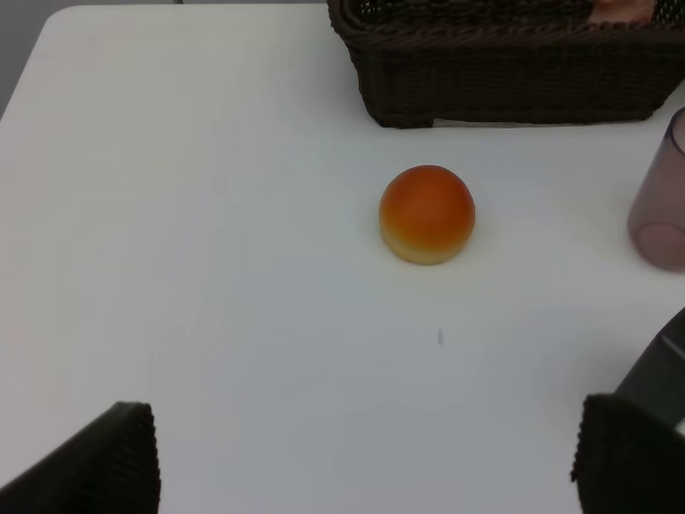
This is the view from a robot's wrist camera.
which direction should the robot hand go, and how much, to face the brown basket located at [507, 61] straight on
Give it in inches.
right 4.4 in; up 1.0 in
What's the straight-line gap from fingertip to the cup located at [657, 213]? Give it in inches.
14.0 in
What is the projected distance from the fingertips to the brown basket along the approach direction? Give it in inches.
14.8 in
